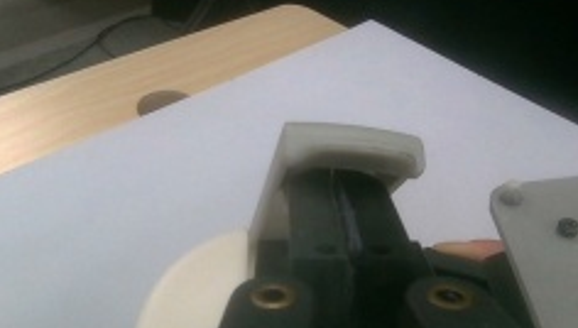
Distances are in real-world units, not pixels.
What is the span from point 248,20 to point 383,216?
49.6 cm

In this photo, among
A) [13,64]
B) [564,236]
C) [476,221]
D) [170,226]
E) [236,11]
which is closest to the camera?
[564,236]

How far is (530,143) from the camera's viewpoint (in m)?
0.432

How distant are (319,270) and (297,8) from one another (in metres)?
0.551

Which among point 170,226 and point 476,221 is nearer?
point 170,226

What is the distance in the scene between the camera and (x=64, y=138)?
378mm

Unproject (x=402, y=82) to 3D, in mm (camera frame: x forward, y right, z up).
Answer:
(475, 100, 72)

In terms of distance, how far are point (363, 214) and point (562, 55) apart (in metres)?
0.768

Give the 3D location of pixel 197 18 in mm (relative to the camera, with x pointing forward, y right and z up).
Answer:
(1477, -254, 403)

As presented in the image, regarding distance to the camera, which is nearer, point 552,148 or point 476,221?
point 476,221

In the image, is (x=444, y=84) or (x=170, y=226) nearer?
(x=170, y=226)

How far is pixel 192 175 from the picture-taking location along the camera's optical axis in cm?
34.0

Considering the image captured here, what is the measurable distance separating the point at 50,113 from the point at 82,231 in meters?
0.143

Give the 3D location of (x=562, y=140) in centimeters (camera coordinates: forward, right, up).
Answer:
(44.2, 22.5, 1.9)

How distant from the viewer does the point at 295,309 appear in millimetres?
69

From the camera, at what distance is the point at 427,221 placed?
0.343 meters

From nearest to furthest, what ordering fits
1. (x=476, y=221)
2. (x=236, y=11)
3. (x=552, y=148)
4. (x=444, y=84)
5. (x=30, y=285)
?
(x=30, y=285), (x=476, y=221), (x=552, y=148), (x=444, y=84), (x=236, y=11)

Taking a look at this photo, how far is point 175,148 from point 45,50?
1513 millimetres

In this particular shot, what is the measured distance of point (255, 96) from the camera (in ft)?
1.375

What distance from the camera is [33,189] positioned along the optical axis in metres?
0.307

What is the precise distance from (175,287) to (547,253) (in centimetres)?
8.9

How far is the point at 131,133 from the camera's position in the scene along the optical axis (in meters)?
0.360

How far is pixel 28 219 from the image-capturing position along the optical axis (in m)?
0.291
